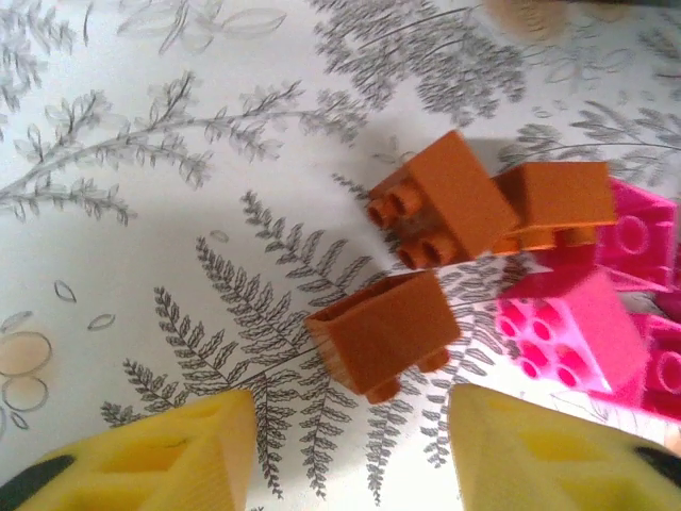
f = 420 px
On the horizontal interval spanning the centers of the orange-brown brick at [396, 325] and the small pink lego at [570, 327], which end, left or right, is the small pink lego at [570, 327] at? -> right
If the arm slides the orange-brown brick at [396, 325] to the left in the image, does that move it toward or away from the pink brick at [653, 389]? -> away from
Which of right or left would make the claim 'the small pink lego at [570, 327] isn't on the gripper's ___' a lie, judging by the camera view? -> right
